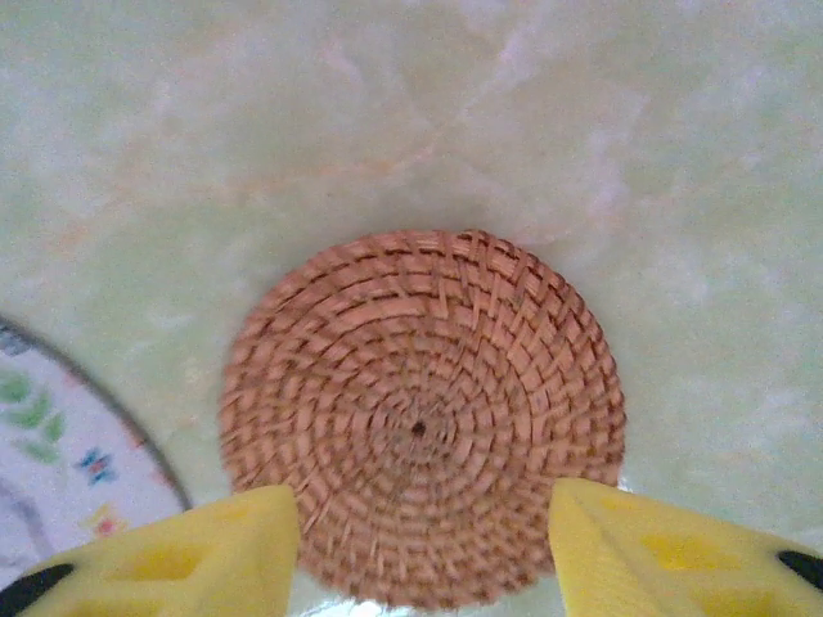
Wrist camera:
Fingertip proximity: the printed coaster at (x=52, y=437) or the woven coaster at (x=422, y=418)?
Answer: woven coaster
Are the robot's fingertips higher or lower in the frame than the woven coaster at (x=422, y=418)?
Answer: lower
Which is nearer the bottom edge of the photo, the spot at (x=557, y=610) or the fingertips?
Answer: the spot at (x=557, y=610)
